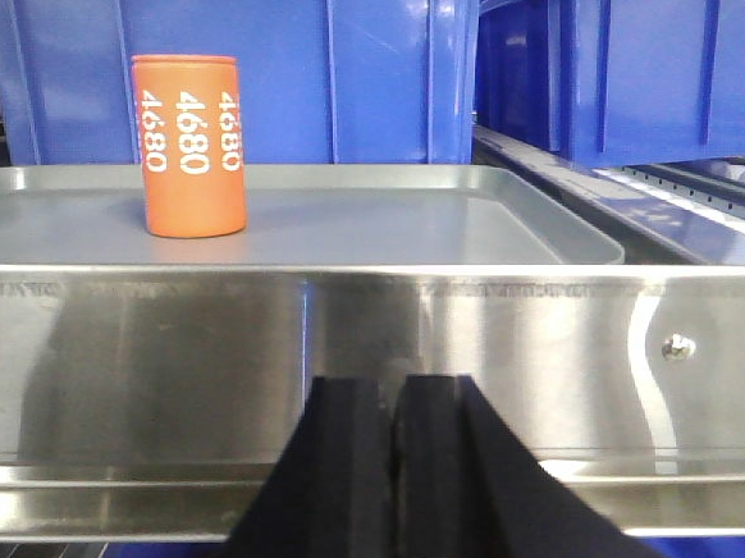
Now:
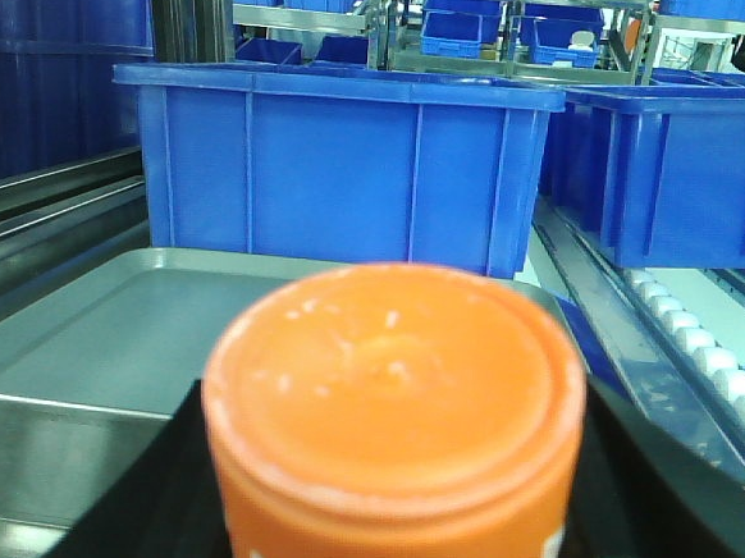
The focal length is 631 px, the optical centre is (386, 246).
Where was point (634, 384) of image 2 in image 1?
[622, 211]
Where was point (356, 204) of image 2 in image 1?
[264, 91]
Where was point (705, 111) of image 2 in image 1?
out of view
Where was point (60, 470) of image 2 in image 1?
out of view
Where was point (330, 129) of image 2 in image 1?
out of view
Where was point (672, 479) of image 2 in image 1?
on the gripper
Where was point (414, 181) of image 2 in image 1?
[330, 54]
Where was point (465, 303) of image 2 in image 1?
moved
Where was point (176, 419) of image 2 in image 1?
on the gripper
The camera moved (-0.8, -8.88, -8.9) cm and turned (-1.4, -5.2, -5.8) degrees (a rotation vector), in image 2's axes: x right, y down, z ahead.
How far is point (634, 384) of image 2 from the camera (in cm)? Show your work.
Same point in image 1: (622, 211)
Lens distortion: small
Without the rotation = (622, 211) rotated by (1.4, 5.2, 5.8) degrees = (693, 222)
Disparity in y = 222 - 384 = -162 px
Pixels from centre = 222 - 246 = -24 px
Depth = (focal length · move down - pixels from centre · move ahead) / disparity = (631 · (-8.88) - (-24) · (-8.9)) / (-162) = (-5603.28 - 213.6) / (-162) = -5816.88 / (-162) = 35.9 cm
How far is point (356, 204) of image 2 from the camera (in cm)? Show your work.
Same point in image 1: (264, 91)
Lens distortion: small
Without the rotation = (264, 91) rotated by (1.4, 5.2, 5.8) degrees = (339, 68)
Disparity in y = 68 - 204 = -136 px
Pixels from centre = 68 - 246 = -178 px
Depth = (focal length · move down - pixels from centre · move ahead) / disparity = (631 · (-8.88) - (-178) · (-8.9)) / (-136) = (-5603.28 - 1584.2) / (-136) = -7187.48 / (-136) = 52.8 cm
